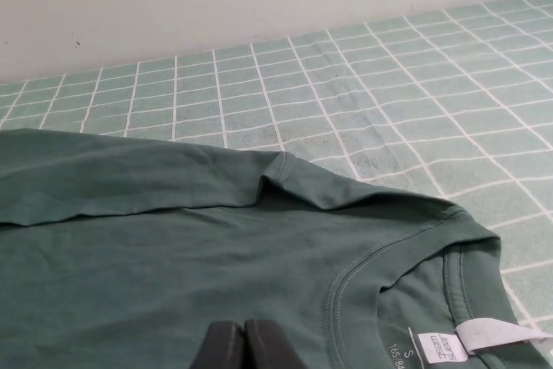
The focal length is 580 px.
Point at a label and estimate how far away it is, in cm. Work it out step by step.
Pixel: (442, 347)
Edge pixels: (422, 348), (462, 346)
Apparent size = sqrt((462 - 422)^2 + (348 - 346)^2) = 40 px
Real size ≈ 2.0 cm
Depth = focal length * real size / apparent size = 580 * 2.0 / 40 = 29.0 cm
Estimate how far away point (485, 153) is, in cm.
45.1
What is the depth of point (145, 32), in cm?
76.7
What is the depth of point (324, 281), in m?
0.353
